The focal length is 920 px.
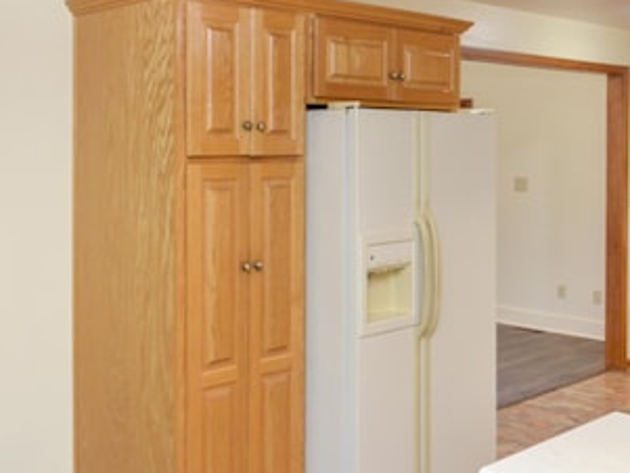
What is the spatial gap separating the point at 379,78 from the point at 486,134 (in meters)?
0.52

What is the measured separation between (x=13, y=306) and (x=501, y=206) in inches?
227

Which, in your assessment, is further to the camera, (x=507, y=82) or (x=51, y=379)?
(x=507, y=82)

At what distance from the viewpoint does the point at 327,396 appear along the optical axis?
3.35 m

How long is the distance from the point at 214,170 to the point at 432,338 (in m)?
1.16

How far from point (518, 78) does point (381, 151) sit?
507 centimetres

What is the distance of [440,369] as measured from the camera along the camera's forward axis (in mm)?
3649

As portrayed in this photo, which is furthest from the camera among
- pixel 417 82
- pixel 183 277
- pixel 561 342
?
pixel 561 342

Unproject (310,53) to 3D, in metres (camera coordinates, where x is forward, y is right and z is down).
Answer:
(3.29, -0.02, -0.66)

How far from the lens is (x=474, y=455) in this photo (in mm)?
3838

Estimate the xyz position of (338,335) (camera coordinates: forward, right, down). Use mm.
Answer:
(3314, 77, 354)

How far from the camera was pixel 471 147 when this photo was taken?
3.72 meters

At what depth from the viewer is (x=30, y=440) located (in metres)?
3.24

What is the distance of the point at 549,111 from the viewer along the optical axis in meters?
7.85

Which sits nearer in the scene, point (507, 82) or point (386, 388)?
point (386, 388)

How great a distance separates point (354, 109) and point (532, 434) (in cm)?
271

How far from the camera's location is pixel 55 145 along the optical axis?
323cm

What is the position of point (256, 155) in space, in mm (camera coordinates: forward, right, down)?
(3119, -202, -275)

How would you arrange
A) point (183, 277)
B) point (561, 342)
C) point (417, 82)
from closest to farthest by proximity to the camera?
point (183, 277) < point (417, 82) < point (561, 342)

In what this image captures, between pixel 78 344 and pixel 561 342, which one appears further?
pixel 561 342

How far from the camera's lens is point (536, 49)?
5.62 meters

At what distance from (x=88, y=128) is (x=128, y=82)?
29 cm

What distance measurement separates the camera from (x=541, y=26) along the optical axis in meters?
5.65
